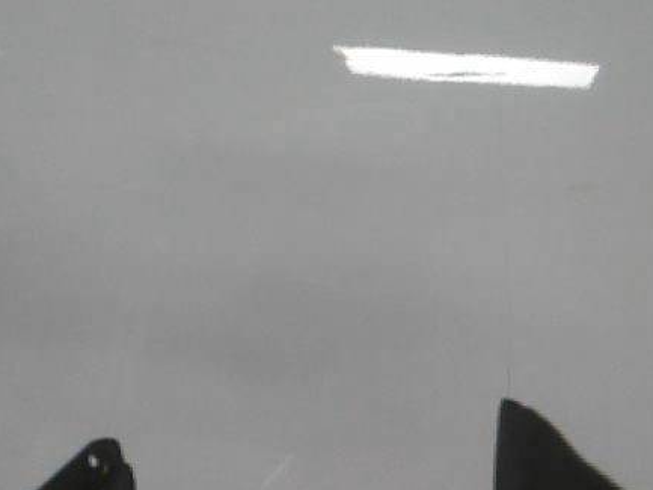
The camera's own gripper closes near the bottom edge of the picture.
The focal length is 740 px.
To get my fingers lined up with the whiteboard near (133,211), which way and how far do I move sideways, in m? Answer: 0.089 m to the left.
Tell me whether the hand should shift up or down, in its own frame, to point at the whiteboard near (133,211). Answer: Down.
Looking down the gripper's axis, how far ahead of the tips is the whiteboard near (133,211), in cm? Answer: Approximately 25.8 cm.
